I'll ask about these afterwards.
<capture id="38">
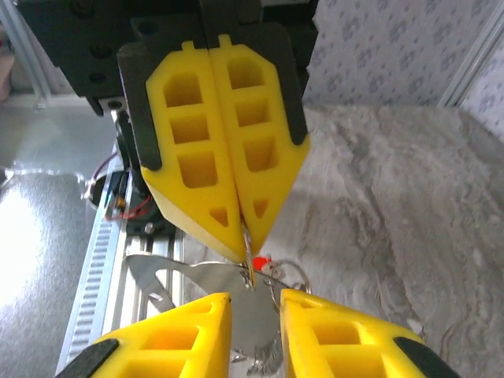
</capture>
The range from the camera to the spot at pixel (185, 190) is 3.4 inches.
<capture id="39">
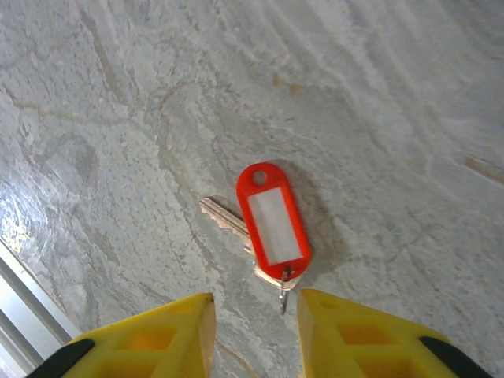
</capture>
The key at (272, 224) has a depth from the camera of 5.0 inches.
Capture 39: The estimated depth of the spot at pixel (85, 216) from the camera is 6.1 inches.
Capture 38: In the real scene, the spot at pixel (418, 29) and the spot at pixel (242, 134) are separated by 31.6 inches, point to point.
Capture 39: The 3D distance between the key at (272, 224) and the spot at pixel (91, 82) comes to 4.2 inches.
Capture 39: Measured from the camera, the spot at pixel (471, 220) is 4.2 inches away.
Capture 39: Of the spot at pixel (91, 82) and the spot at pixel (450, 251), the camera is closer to the spot at pixel (450, 251).
